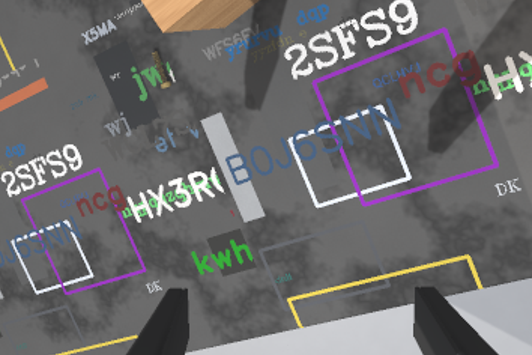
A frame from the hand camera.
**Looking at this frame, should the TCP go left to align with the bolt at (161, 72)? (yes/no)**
Yes.

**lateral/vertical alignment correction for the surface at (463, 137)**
Right: 6.9 cm, then up: 4.3 cm.

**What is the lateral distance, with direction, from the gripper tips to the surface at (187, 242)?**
Left: 5.0 cm.

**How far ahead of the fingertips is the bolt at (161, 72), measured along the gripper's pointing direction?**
Approximately 9.3 cm.

